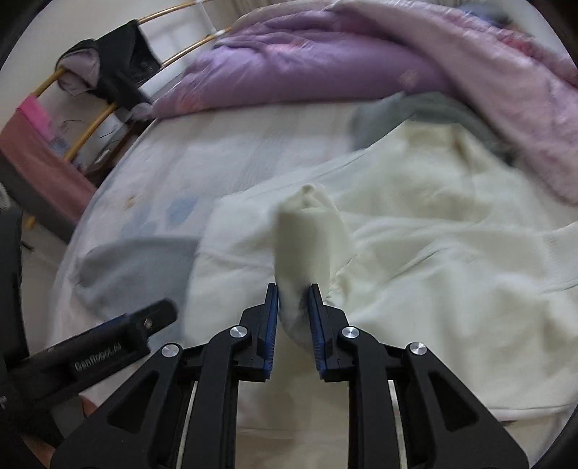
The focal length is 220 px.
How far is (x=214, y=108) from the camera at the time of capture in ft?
1.528

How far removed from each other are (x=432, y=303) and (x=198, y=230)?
0.287m

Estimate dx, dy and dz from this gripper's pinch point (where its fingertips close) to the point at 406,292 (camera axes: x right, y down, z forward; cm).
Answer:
(10.4, 1.6, 5.0)

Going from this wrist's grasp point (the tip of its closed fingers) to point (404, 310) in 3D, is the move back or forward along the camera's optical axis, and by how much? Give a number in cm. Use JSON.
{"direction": "forward", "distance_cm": 4.1}

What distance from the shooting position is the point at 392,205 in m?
0.210

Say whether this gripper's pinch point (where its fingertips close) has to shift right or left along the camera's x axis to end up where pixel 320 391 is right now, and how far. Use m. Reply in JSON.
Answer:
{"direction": "right", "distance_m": 0.025}

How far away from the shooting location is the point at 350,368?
0.062m

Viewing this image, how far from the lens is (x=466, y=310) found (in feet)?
0.483

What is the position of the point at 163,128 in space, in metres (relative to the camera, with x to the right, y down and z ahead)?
(-0.359, -0.297, 0.504)

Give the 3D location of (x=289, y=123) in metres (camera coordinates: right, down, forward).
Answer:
(-0.002, -0.191, 0.353)

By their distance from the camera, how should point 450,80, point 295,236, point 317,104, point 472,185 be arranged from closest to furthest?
point 295,236 < point 472,185 < point 450,80 < point 317,104

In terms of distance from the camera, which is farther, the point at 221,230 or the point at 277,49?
the point at 277,49

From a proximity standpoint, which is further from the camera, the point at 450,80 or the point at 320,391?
the point at 450,80

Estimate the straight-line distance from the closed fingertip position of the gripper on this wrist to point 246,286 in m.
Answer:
0.096

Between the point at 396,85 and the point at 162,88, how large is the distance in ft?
6.224

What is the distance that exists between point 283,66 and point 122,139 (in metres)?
1.331

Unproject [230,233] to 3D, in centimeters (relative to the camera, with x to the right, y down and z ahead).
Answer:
(-7.0, -0.1, 25.3)

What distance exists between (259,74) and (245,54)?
18.3 centimetres

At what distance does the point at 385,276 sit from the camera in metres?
0.193

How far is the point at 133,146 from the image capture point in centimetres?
52.2

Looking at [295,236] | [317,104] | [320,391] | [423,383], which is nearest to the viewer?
[423,383]

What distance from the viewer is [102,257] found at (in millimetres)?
308

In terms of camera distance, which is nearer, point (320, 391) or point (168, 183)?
point (320, 391)

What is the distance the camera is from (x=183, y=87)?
44.6cm

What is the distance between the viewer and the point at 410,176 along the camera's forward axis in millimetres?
212

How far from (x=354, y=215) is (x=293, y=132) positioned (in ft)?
0.643

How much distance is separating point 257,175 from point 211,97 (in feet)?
0.905
